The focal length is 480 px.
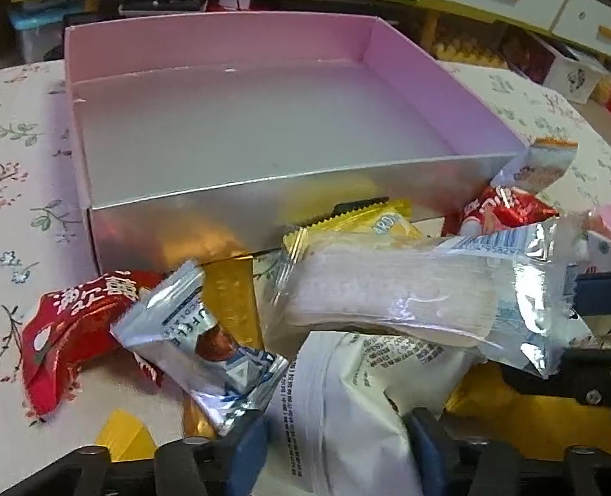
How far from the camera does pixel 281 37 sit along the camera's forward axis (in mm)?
358

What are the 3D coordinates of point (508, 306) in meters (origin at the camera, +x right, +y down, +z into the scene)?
(0.060, 0.017, 0.132)

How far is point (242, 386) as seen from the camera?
0.510 feet

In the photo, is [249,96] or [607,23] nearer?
[249,96]

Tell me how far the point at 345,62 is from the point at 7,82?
0.913 feet

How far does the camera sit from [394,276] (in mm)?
162

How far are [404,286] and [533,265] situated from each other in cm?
4.3

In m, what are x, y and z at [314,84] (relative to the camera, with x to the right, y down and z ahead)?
(0.006, -0.127, 0.358)

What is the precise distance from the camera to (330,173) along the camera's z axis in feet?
0.690

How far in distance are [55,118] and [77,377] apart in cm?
19.0

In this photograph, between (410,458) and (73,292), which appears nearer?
(410,458)

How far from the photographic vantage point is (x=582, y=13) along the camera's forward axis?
3.816 feet

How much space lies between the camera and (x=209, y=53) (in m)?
0.339

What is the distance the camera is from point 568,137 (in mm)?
422

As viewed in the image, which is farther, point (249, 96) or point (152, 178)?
point (249, 96)

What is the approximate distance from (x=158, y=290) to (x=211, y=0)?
981mm

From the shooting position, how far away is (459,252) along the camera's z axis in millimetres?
149

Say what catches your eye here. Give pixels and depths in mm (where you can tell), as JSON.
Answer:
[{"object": "silver-blue packet", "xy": [205, 336], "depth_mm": 155}, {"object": "clear packet", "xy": [405, 291]}, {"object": "empty pink box", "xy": [237, 130], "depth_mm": 296}, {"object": "white packet", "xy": [359, 407], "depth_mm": 119}, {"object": "red packet", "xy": [82, 323], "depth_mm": 155}]
